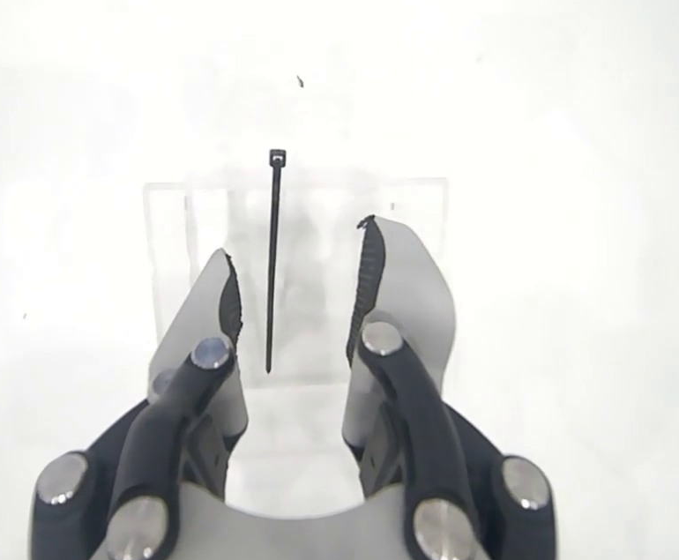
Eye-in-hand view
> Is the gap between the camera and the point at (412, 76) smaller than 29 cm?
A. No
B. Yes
B
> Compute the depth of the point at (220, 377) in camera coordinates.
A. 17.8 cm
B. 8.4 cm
B
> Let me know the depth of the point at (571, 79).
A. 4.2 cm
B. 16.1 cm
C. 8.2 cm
B
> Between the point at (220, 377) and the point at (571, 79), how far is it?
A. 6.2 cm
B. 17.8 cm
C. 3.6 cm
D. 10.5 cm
B
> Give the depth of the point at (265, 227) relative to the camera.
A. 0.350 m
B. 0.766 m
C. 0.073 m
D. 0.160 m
D
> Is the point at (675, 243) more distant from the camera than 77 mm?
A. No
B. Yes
B
